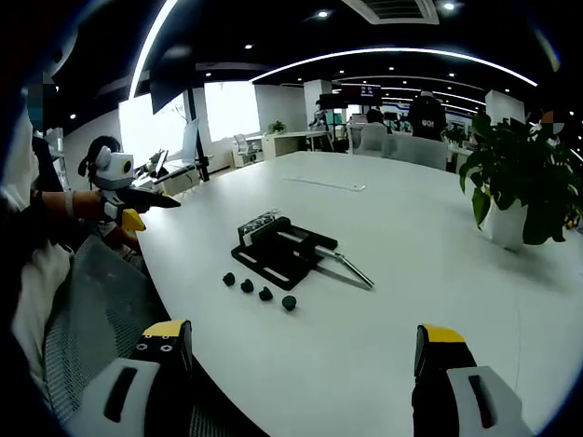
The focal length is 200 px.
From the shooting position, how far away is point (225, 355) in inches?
7.09

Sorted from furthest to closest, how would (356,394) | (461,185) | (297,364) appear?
1. (461,185)
2. (297,364)
3. (356,394)

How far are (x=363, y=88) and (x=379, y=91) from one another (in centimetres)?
24.6

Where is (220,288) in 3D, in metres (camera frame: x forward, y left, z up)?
(0.283, 0.113, -0.108)

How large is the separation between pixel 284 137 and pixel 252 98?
2.074 meters

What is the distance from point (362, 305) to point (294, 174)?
0.668m

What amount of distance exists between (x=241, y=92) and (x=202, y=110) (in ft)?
4.124

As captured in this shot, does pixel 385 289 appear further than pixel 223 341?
Yes

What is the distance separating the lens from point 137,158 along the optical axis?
324.9 cm

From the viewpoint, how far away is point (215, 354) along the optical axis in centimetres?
18.1

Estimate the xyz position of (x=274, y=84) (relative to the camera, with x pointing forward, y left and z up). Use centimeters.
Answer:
(503.0, 55.5, 411.8)

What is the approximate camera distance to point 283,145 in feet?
13.728

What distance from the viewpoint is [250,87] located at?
15.226 feet

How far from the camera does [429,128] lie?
172.4 cm

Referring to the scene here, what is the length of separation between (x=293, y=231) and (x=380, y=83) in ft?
20.874

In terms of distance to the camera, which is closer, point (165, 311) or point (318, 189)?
point (165, 311)

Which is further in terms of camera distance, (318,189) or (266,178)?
(266,178)

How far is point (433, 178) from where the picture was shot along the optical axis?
679mm

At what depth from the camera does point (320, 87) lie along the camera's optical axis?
15.484 ft

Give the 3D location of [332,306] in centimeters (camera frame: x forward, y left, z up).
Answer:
(23.4, -5.3, -11.3)

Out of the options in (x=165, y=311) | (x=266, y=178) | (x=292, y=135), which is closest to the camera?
(x=165, y=311)

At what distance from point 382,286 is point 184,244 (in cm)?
41.6

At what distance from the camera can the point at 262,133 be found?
17.382 ft
